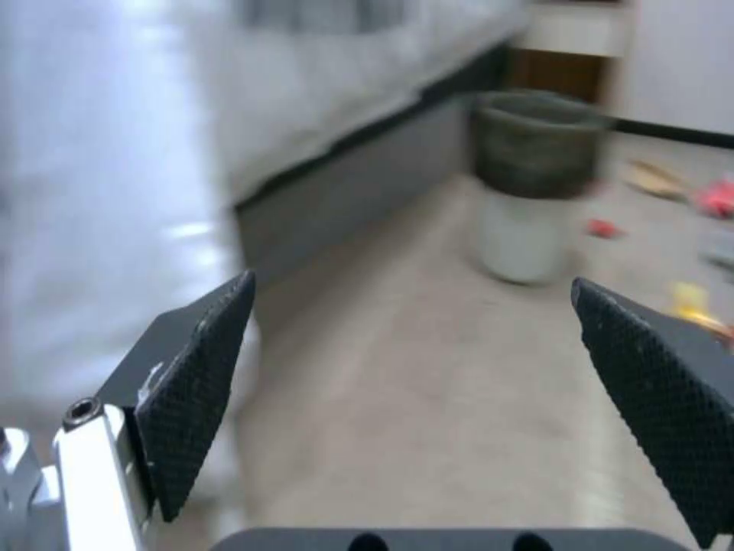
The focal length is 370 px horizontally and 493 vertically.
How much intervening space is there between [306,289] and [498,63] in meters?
1.367

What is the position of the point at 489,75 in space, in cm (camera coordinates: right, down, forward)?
(54.5, -65.9, 161.4)

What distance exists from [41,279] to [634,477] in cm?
67.7

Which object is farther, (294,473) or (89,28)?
(294,473)

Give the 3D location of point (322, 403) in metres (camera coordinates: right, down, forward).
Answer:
(-0.061, 0.135, 0.531)

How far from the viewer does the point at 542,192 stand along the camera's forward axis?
68.5 cm

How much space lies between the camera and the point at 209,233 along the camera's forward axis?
0.327 m

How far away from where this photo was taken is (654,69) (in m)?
1.610

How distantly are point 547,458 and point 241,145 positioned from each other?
1.626 feet

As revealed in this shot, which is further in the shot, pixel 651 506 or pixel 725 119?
pixel 725 119

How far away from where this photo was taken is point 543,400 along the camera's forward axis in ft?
1.819

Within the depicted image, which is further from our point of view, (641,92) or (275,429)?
(641,92)

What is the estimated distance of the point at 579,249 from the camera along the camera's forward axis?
2.974ft

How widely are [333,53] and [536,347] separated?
0.497 meters

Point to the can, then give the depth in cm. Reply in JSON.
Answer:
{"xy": [535, 184], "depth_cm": 68.4}

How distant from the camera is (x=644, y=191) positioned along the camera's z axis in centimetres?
119.9

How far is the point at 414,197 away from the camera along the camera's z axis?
1.101m

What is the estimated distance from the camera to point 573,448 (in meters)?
0.496
